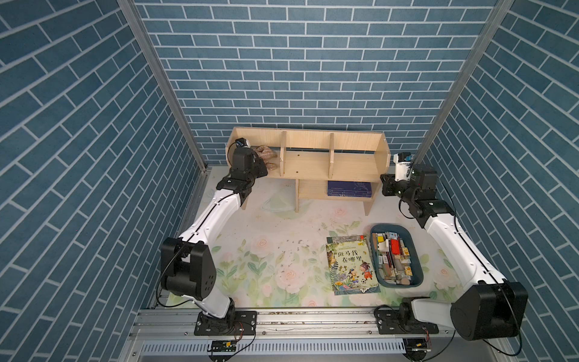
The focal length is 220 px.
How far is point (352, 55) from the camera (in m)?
0.836
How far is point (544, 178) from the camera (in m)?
0.603
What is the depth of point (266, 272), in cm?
86.6
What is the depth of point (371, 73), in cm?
88.9
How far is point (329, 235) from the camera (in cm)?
96.4
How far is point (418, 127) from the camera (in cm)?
108.7
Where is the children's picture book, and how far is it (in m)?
(353, 272), 0.853 m
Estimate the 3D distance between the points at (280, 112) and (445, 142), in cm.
76.9
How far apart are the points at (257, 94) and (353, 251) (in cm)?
77.0
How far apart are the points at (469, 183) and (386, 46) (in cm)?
61.2
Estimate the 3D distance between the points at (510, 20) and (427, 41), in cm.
23.0
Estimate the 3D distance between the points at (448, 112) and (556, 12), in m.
0.435
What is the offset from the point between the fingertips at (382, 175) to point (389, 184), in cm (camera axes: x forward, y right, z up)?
-10.1, -1.5, -3.4
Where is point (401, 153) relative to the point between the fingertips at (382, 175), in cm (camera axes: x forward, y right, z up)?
-11.8, 1.7, 6.3
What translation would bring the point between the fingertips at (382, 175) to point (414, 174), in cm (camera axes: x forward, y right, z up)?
-20.0, 1.5, -0.6
